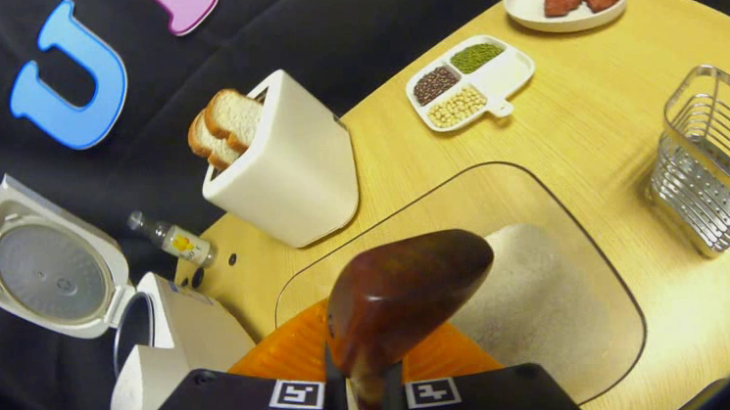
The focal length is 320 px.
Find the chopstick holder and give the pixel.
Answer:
(722,158)

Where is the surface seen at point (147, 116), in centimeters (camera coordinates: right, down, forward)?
(-44.0, -18.3, 49.6)

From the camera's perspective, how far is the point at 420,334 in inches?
3.05

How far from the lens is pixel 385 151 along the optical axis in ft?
1.405

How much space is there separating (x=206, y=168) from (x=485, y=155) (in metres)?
0.567

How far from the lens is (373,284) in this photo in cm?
6.8

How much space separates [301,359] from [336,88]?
58.1 cm

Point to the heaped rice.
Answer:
(535, 298)

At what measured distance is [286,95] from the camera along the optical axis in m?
0.361

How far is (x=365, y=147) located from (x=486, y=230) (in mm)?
254

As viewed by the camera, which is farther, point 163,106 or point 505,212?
point 163,106

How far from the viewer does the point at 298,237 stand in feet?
1.294

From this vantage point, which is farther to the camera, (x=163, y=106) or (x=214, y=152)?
(x=163, y=106)

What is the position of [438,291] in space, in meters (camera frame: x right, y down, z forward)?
(0.016, 0.023, 0.068)

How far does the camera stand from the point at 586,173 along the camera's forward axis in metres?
0.228

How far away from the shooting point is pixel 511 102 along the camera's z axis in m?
0.321

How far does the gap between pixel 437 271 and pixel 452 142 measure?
1.039 feet

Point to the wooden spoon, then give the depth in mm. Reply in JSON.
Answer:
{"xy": [399, 298], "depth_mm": 66}

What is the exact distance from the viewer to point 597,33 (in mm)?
261

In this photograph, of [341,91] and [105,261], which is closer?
[105,261]
